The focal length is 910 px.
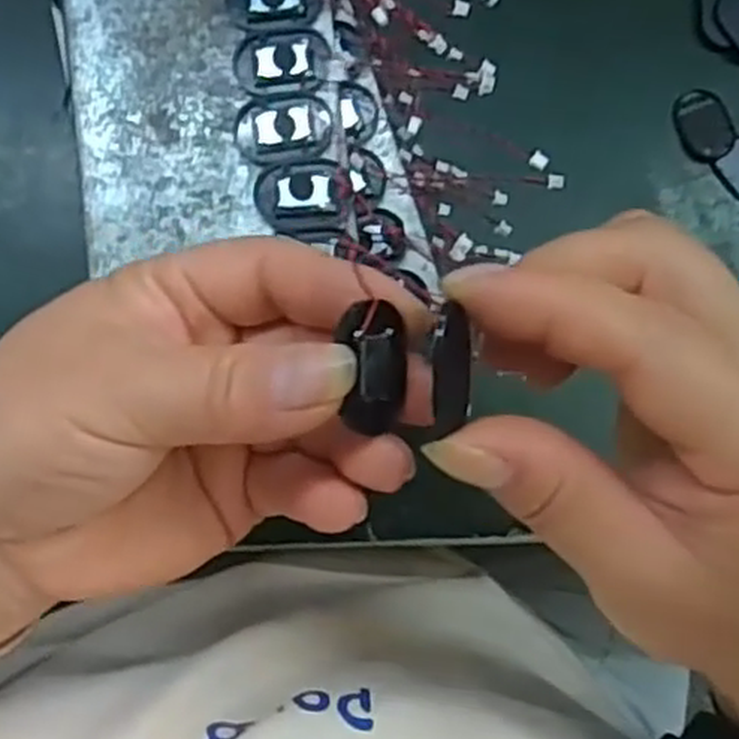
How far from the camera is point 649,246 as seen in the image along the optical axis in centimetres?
18.4

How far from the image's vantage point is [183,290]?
217 mm

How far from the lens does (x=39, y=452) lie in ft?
0.63

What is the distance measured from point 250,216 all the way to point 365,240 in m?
0.04

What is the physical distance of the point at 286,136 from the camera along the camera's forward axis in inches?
10.39

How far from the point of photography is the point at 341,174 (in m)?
0.27

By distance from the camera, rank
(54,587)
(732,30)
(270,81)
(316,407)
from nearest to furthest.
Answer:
(316,407) < (54,587) < (270,81) < (732,30)

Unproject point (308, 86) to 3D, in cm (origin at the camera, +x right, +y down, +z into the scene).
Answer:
(-1.8, -8.3, 26.6)

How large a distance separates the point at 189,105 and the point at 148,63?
18mm

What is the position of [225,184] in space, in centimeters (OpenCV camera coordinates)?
(-4.2, -5.4, 26.7)

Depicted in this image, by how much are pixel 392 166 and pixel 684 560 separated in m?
0.15

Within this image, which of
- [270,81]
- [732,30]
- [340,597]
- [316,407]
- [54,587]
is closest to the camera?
[316,407]

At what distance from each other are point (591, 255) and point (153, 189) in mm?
139

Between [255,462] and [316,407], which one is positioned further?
[255,462]

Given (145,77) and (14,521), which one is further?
(145,77)

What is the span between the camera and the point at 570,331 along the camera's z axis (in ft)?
0.57

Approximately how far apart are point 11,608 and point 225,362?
8.4 cm

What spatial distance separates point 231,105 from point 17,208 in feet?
0.36

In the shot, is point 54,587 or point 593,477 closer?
point 593,477

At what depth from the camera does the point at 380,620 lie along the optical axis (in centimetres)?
31.7

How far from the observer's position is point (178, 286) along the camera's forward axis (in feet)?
0.71

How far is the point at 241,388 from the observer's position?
190mm

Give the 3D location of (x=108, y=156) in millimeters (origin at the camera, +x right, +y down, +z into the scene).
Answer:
(-77, -63, 268)
